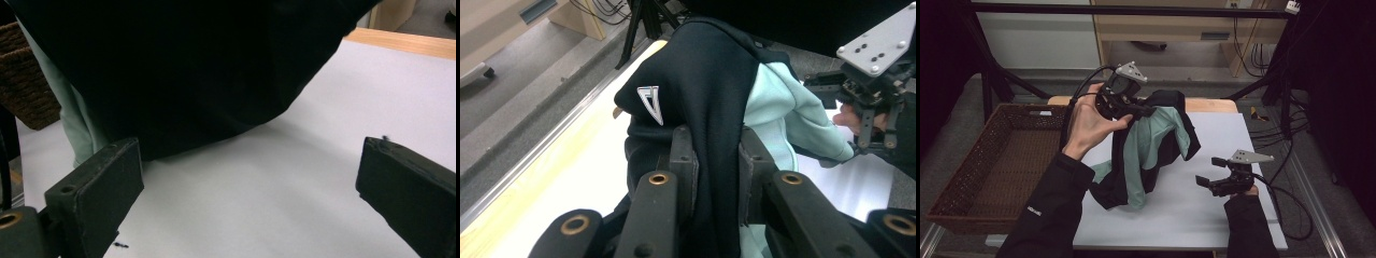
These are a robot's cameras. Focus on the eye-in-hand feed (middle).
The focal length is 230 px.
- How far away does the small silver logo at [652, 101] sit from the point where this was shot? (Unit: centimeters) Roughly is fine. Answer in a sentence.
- The small silver logo at [652, 101] has a depth from the camera of 12 cm.
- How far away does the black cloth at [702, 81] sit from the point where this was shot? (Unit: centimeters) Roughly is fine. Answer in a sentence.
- The black cloth at [702, 81] has a depth from the camera of 10 cm.
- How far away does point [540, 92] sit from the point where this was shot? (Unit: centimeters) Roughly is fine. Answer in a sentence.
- Point [540, 92] has a depth from the camera of 140 cm.
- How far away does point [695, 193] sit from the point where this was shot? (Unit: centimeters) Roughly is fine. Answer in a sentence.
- Point [695, 193] has a depth from the camera of 9 cm.
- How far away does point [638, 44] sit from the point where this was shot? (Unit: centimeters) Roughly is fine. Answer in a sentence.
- Point [638, 44] has a depth from the camera of 156 cm.
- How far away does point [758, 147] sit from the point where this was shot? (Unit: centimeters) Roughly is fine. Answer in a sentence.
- Point [758, 147] has a depth from the camera of 9 cm.
